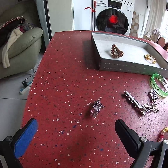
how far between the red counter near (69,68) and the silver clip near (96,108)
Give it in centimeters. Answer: About 13.0 cm
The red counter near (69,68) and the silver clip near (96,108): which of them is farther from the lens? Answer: The red counter
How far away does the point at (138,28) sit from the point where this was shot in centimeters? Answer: About 111.9 cm
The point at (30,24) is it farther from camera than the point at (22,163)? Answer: Yes
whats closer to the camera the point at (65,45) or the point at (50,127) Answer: The point at (50,127)
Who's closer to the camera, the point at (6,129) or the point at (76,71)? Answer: The point at (76,71)
